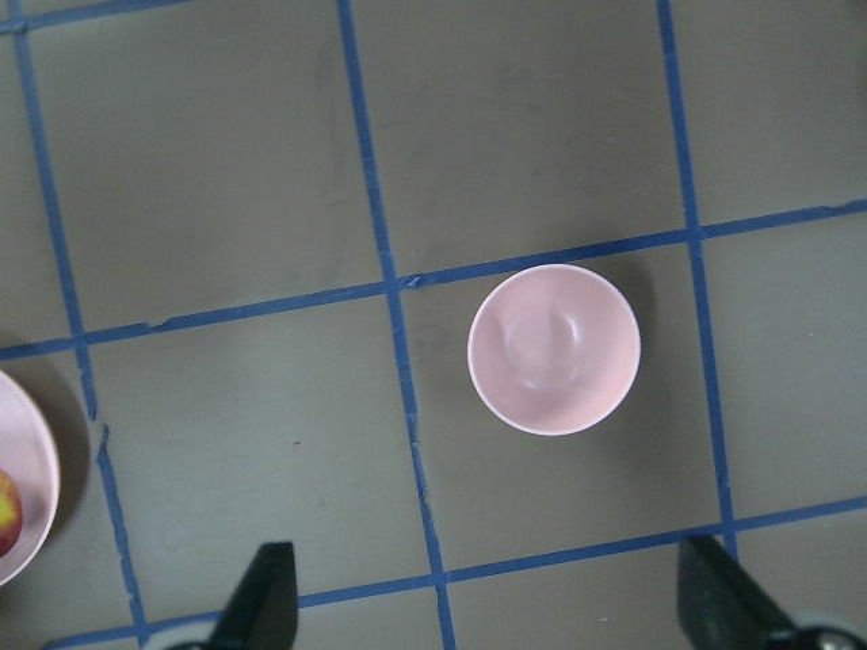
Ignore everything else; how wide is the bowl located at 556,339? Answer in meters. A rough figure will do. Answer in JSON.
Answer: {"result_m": 0.12}
